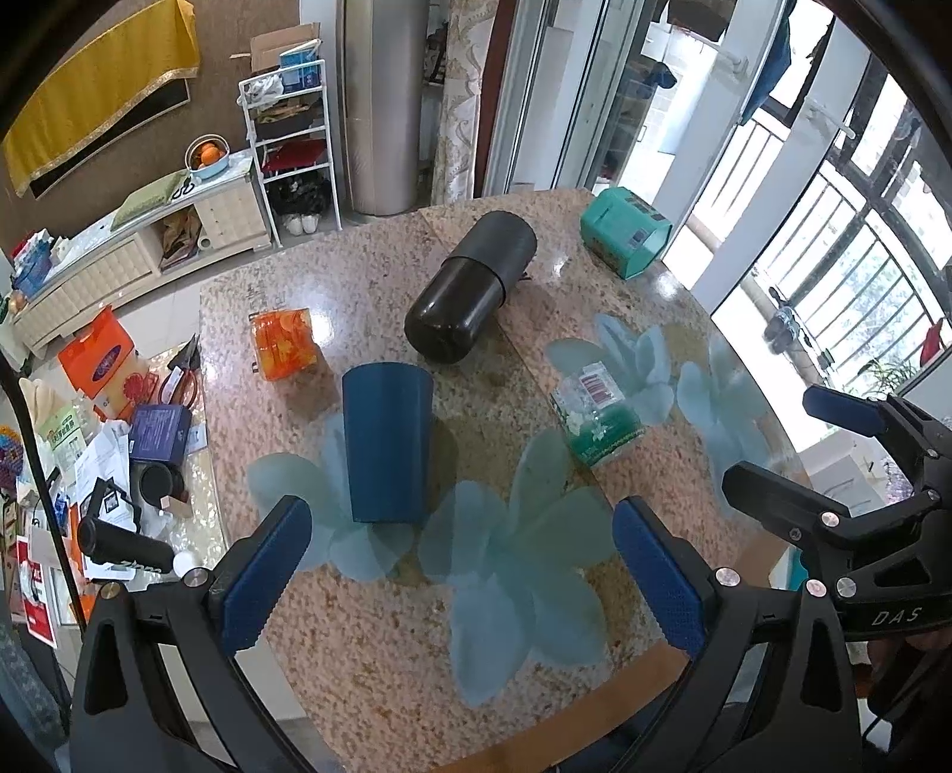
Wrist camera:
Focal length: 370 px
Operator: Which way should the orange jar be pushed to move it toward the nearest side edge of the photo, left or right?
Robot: left
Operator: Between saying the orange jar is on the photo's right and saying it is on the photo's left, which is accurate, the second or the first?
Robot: the second
